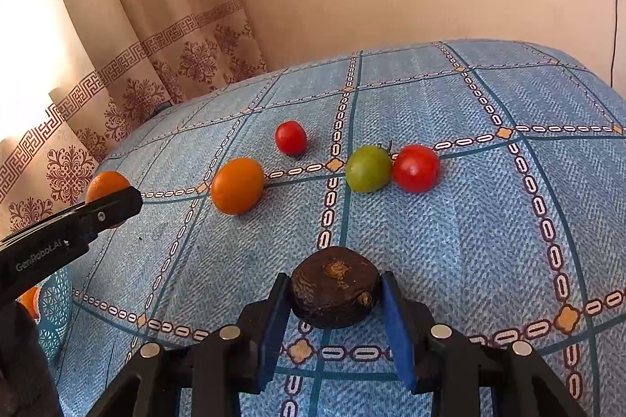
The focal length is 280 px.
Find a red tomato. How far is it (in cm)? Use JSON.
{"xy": [416, 167], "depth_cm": 14.9}
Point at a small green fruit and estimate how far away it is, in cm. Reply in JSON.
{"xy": [369, 167], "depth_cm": 15.9}
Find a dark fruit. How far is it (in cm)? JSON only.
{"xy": [334, 284], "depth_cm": 10.5}
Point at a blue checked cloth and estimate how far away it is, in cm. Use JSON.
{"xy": [553, 234], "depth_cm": 10.9}
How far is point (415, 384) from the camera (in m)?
0.062
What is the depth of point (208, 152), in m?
0.266
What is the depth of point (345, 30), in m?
0.837
